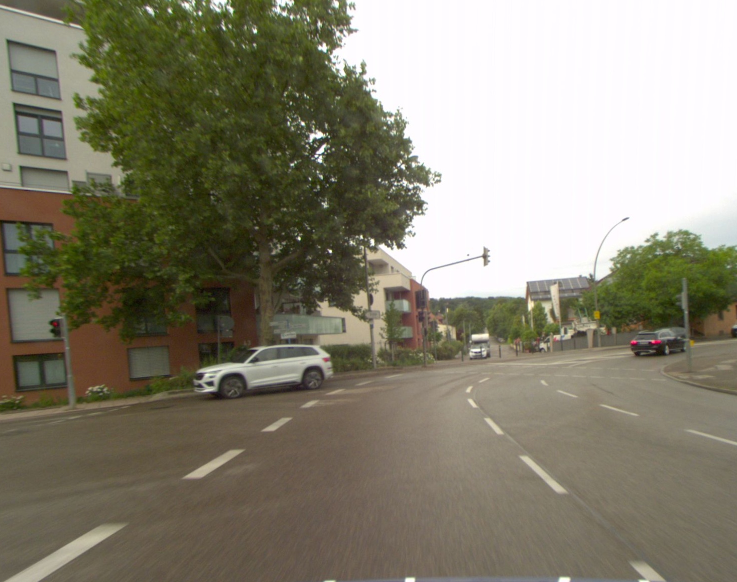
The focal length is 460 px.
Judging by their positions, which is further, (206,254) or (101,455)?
(206,254)

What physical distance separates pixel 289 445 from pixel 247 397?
8.77m

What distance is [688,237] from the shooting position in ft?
136

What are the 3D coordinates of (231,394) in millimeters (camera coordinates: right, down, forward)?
(-4226, 3321, 14634)

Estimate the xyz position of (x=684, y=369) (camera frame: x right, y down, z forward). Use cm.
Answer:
(1303, 314, 1732)

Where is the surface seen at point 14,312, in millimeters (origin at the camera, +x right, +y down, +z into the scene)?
(-14915, 1045, 21107)

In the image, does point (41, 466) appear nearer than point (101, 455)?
Yes

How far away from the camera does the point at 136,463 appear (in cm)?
705

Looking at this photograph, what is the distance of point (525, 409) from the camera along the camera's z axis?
10164 mm

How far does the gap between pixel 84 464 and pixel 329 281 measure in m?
15.4

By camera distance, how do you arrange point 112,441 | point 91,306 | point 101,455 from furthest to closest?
point 91,306 → point 112,441 → point 101,455

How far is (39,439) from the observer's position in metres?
10.0

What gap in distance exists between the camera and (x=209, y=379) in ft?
47.9

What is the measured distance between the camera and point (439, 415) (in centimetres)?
989

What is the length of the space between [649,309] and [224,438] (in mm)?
41927

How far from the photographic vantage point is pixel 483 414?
9848 mm

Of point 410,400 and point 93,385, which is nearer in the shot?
point 410,400

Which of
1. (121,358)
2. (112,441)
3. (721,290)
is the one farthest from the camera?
(721,290)

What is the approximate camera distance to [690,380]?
14.0m

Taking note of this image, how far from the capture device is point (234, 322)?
66.3 ft

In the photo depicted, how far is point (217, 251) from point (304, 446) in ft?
53.3

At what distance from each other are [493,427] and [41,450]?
8303mm

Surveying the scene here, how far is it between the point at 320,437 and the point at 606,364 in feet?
61.7
